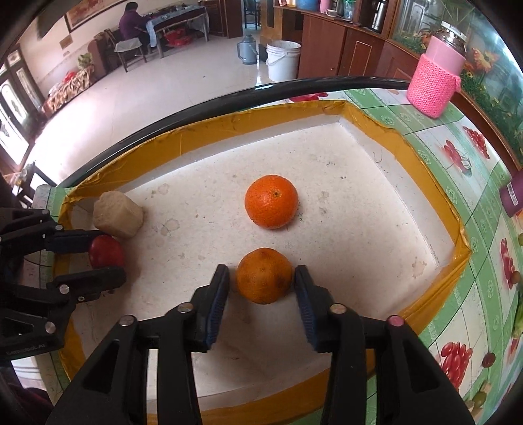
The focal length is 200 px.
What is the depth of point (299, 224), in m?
0.140
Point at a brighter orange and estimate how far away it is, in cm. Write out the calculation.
Pixel: (271, 202)
Endpoints: (256, 179), (287, 224)
Size in pixels = sqrt((287 - 256)^2 + (224 - 179)^2) = 55 px
Actual size ≈ 3.4 cm
Depth = focal length * actual size / size in pixels = 200 * 3.4 / 55 = 12.4 cm
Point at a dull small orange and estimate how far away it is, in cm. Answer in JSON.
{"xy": [264, 276], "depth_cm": 9.9}
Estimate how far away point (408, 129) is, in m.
0.193
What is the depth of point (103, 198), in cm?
11.6
